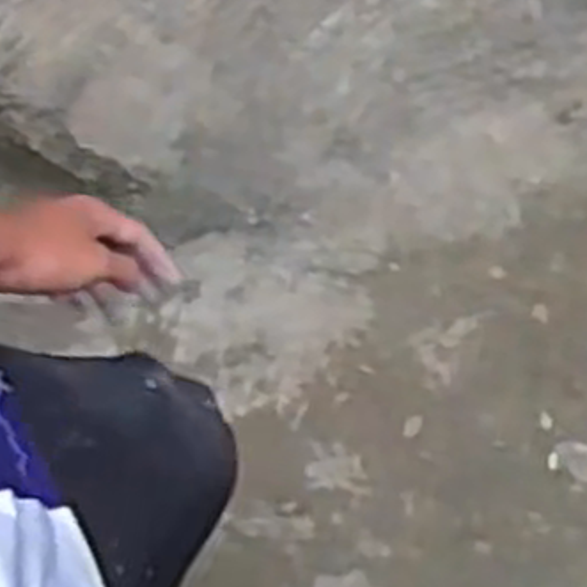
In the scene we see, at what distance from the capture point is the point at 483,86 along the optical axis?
171.2 centimetres

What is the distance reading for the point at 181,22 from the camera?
5.473 feet

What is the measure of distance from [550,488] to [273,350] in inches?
14.64

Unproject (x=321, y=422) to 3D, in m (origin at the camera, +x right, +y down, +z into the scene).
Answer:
(0.035, 0.156, 1.627)

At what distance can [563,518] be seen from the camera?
1.595m

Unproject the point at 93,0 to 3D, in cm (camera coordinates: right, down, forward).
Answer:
(-25.1, -36.5, 162.8)

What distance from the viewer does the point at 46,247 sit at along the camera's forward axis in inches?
30.82

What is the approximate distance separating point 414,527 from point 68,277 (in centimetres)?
88.8

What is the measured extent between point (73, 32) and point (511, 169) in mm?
585

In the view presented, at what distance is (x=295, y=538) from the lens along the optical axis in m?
1.586

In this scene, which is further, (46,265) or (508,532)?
(508,532)

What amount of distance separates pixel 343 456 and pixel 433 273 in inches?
10.13

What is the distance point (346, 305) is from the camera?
166.5 cm

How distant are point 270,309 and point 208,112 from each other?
260 mm

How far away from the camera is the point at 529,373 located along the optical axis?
5.402ft

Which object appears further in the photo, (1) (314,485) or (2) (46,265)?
(1) (314,485)

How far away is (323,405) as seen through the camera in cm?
163.3

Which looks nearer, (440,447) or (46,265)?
(46,265)

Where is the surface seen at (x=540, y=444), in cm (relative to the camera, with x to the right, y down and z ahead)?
(29.9, 18.1, 161.7)

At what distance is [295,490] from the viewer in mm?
1603

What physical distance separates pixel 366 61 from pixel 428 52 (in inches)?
3.31
